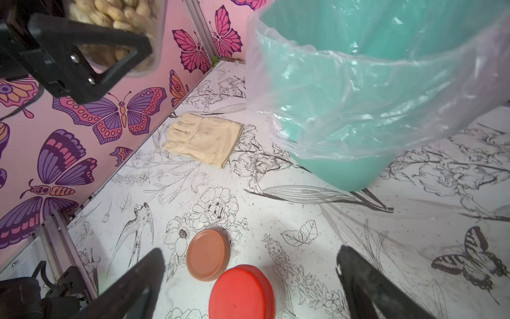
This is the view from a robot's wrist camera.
In 'the brown lid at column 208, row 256 is ___ the camera than the pale glove', which phrase, farther from or closer to, would make the sentence right?
Answer:
closer to
If you cropped rows off the bottom of the photo one at a time, which of the brown lid or the pale glove would disappear first?
Answer:
the brown lid
Assuming the pale glove and the brown lid were identical in real size, which would cover more pixels, the brown lid or the pale glove?
Answer:
the brown lid
